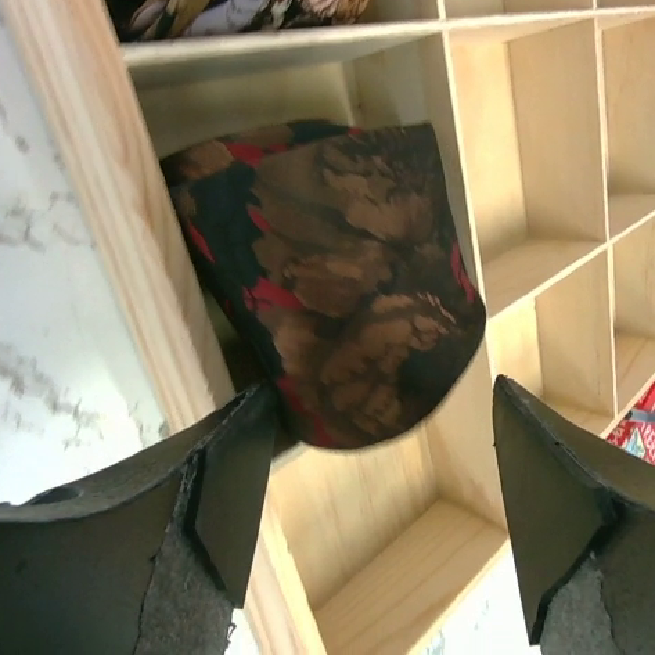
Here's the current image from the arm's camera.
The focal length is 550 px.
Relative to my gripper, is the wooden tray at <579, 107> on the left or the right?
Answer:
right
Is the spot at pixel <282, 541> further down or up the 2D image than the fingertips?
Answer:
down
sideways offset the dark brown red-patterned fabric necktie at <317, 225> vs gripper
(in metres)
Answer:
0.015 to the left
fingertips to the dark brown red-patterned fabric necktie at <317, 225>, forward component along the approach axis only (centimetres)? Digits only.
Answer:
2.0
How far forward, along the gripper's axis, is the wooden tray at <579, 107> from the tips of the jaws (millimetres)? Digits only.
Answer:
167
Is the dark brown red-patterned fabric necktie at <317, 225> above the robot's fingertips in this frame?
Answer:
yes
